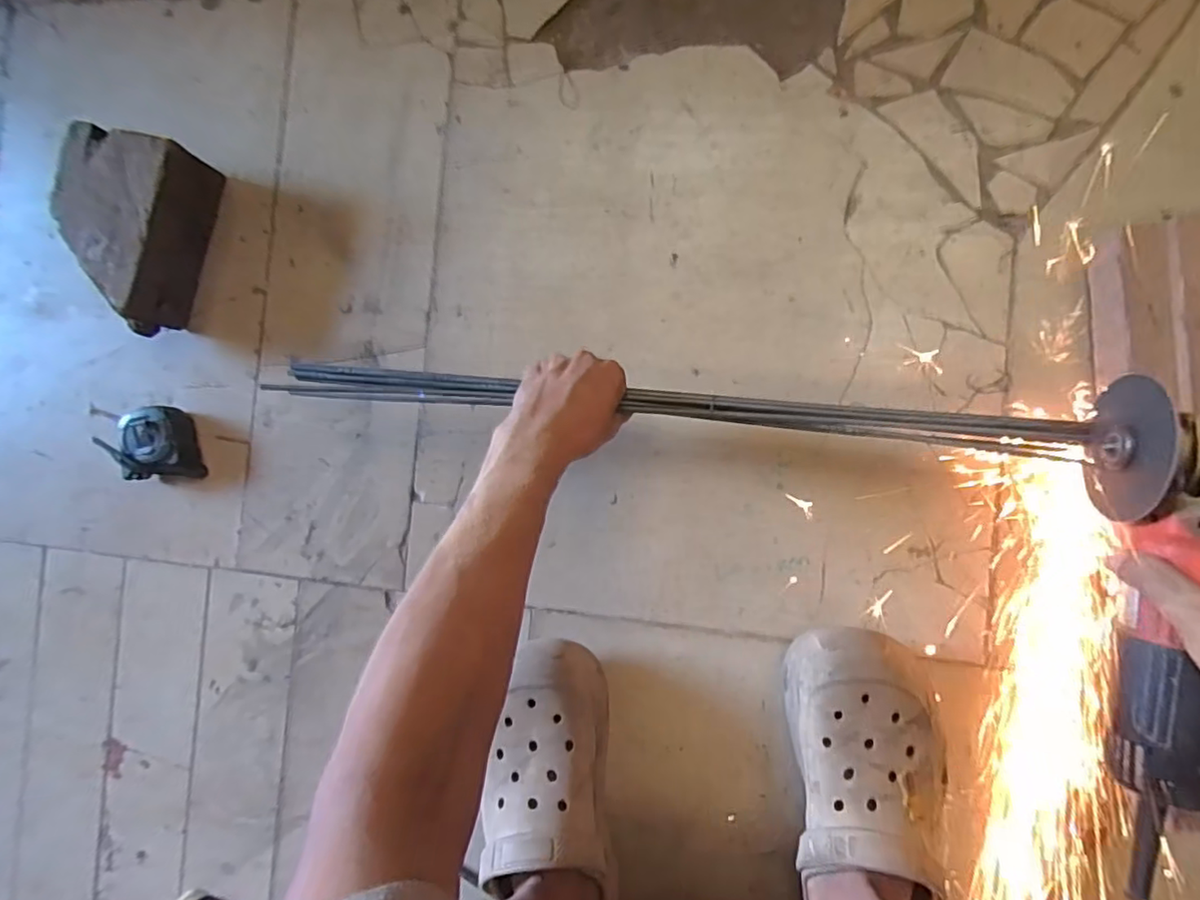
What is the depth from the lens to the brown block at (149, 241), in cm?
57.3
